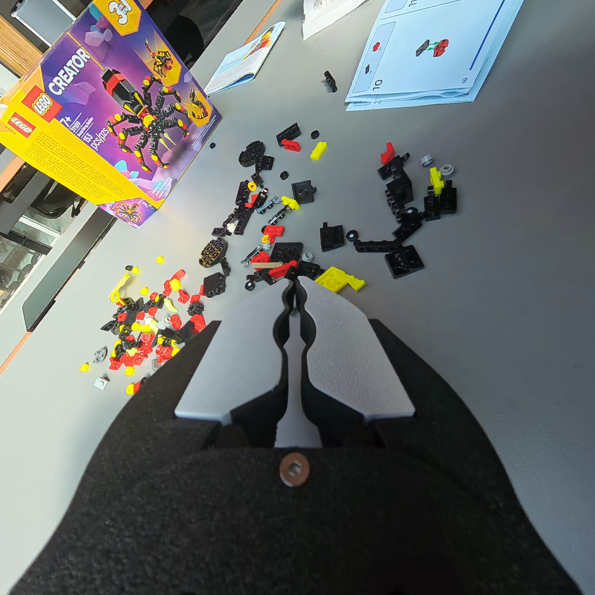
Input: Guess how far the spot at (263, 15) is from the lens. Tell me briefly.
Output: 17.0 in.
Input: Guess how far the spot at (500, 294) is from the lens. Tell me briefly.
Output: 4.7 in.
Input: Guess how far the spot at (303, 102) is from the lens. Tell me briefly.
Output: 10.5 in.
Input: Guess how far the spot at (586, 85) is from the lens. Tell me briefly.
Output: 5.5 in.
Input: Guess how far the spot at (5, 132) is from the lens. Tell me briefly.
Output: 9.0 in.
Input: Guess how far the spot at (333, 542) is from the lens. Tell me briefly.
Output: 1.6 in.
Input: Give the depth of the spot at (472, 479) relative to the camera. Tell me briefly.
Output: It's 2.0 in away.
